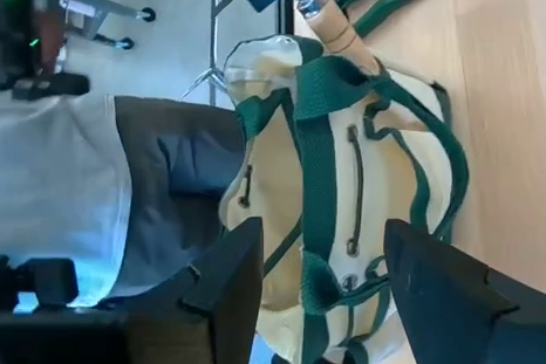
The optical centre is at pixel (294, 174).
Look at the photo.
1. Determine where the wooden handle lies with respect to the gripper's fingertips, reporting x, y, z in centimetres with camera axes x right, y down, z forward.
0.9, -8.9, 7.6
